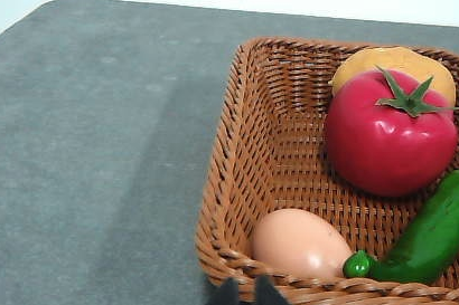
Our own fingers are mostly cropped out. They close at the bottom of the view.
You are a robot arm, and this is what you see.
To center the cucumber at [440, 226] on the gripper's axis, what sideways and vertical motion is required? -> right: 10.3 centimeters, then down: 5.3 centimeters
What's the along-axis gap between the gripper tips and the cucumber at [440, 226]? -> ~14.1 centimeters
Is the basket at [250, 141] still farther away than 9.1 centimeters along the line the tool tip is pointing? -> yes
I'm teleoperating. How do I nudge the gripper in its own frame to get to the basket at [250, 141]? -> right: 0.1 centimeters, then down: 2.4 centimeters, then forward: 20.3 centimeters
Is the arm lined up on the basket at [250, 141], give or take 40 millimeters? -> yes
